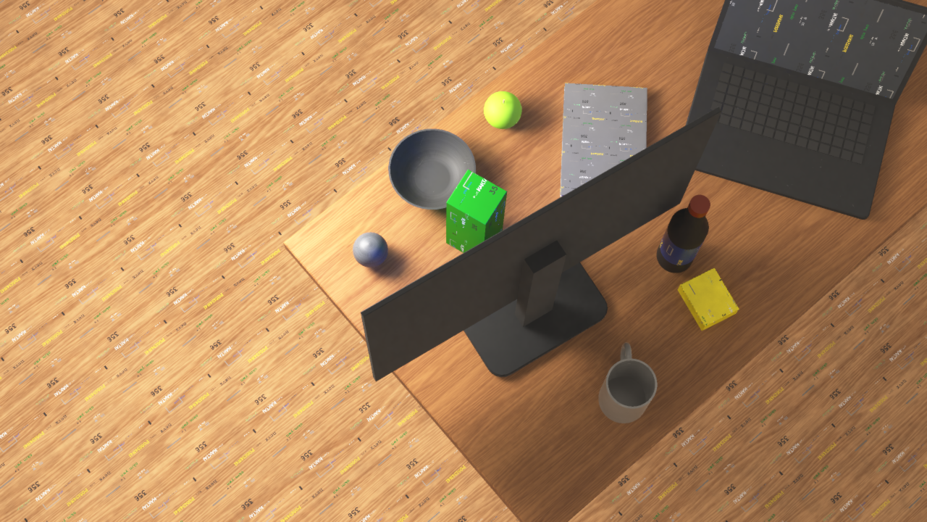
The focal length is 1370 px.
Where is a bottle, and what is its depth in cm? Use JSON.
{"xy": [684, 235], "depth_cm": 207.4}
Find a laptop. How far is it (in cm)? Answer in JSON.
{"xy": [807, 95], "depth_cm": 230.9}
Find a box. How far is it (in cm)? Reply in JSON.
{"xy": [707, 299], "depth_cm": 217.5}
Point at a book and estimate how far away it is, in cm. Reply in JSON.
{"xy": [600, 130], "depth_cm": 228.1}
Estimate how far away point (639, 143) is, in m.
2.27
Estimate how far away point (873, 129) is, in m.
2.29
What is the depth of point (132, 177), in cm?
314.0
